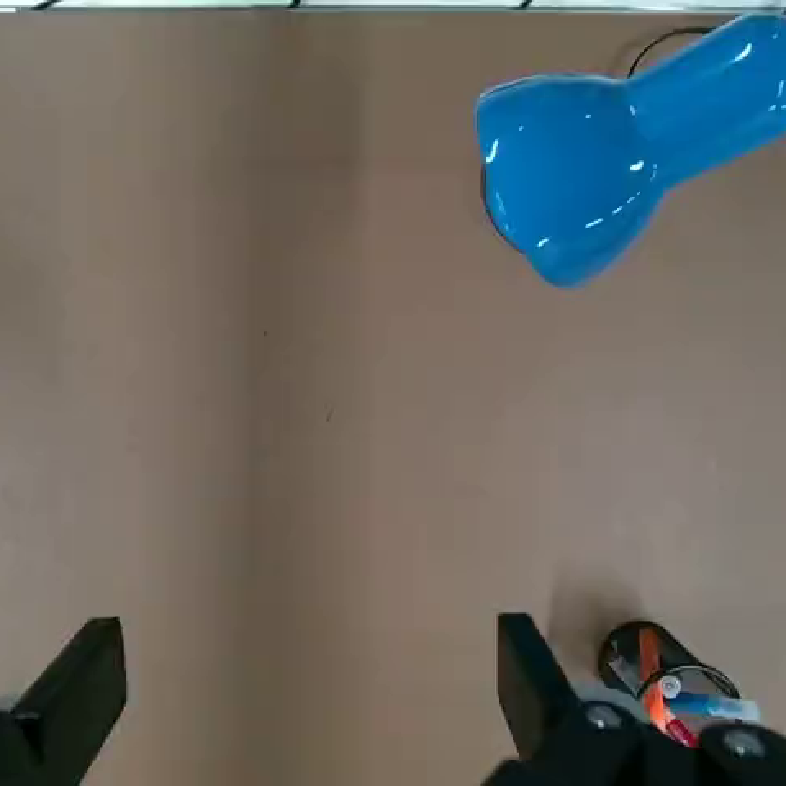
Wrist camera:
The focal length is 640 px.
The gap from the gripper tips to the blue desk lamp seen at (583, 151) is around 24 cm.
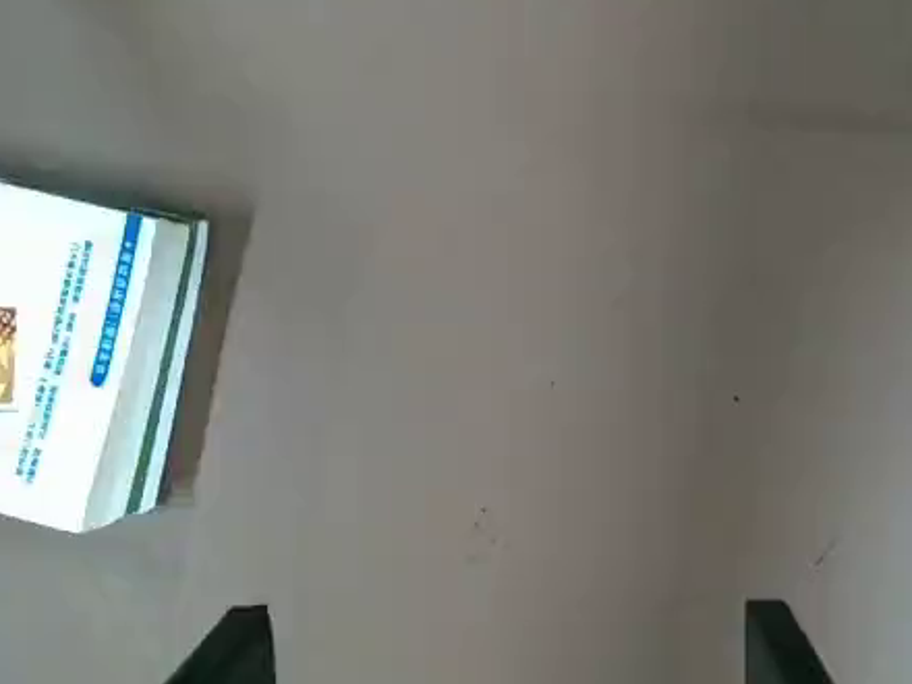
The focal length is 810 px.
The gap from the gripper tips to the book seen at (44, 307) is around 37 cm.
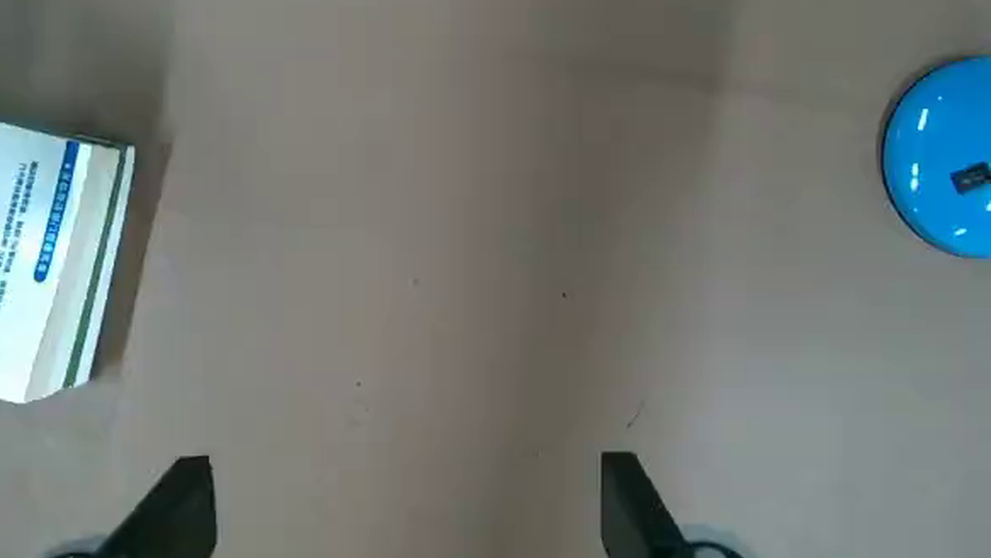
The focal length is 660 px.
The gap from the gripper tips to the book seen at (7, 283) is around 37 cm.
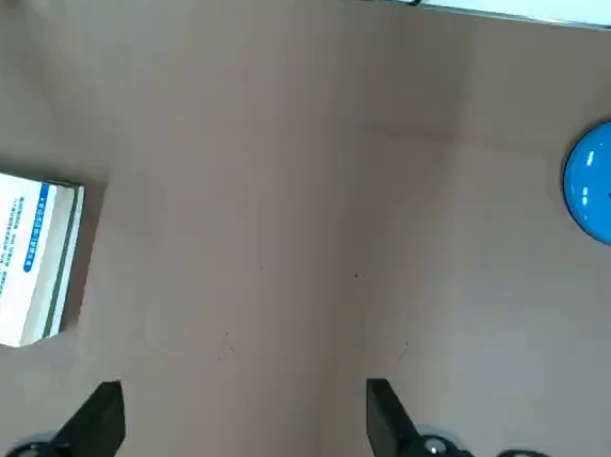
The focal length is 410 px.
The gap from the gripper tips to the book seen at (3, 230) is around 37 cm.
